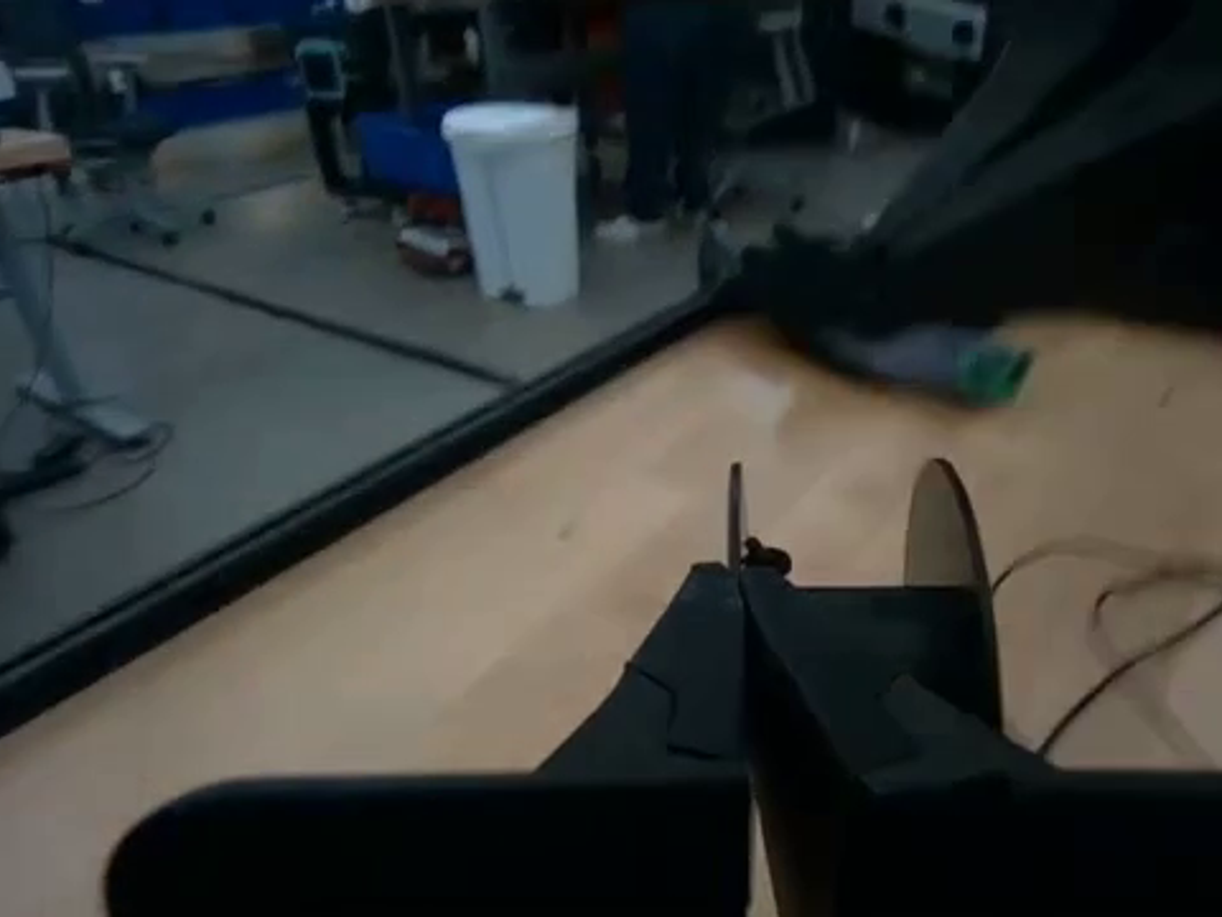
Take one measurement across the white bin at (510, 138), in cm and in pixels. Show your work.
True span ≈ 36.2 cm
Edge pixels: (463, 205), (575, 203)
Apparent span = sqrt((575 - 463)^2 + (205 - 203)^2) = 112 px
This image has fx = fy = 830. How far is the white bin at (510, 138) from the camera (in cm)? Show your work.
Distance from the camera = focal length * true span / apparent span = 830 * 36.2 / 112 = 268.3 cm
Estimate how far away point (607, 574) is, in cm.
37.0
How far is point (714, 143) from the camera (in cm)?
335.8
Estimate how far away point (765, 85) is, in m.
3.379
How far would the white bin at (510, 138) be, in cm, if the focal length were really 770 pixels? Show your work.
Distance from the camera = focal length * true span / apparent span = 770 * 36.2 / 112 = 248.9 cm
